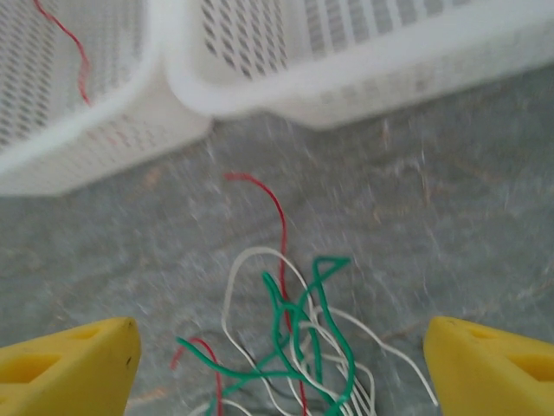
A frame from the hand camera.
Would a 7 centimetres advance of the TCP along its approach vector fall short of the white basket at (x=62, y=143)?
Answer:
yes
Does the hand have to go higher or lower in its camera image to point at the white basket at (x=62, y=143)?
Answer:
up
Give the lateral move that would center the gripper on the white basket at (x=62, y=143).
Answer:
left 11.9 centimetres
